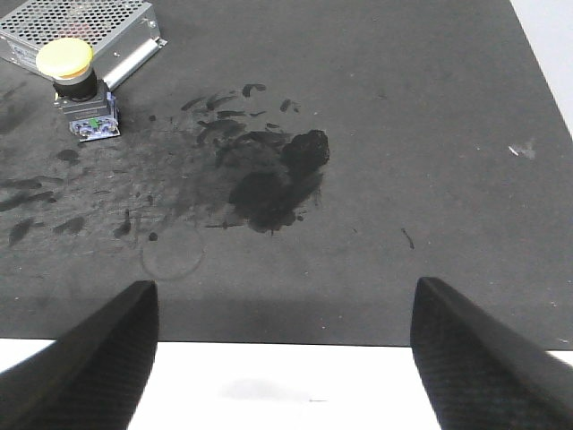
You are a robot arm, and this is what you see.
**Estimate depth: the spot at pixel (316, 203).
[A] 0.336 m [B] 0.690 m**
A

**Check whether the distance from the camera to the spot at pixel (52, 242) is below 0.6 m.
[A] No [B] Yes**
B

